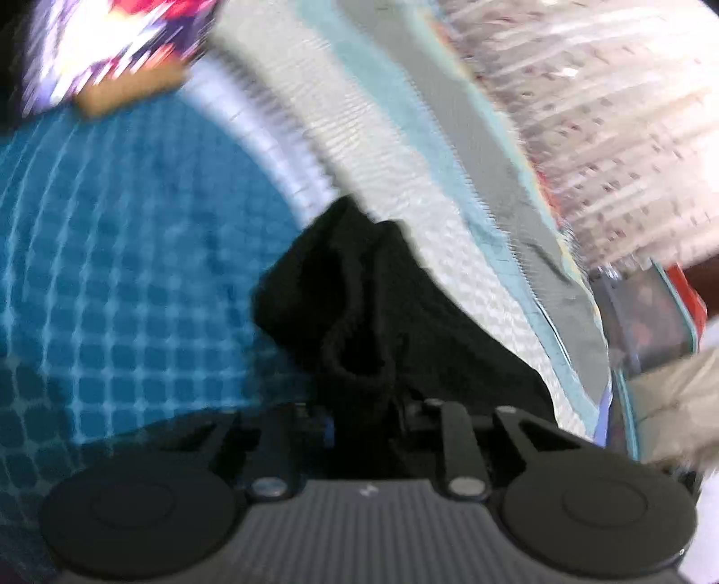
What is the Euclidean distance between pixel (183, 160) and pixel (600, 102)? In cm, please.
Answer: Roughly 147.0cm in a straight line.
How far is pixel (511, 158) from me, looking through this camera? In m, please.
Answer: About 0.675m.
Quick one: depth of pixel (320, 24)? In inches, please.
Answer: Around 14.4in.
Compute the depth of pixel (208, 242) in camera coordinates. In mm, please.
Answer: Estimated at 153mm.
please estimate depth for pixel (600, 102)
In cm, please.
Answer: That's 89.8cm.
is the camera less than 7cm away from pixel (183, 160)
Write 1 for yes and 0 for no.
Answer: 0
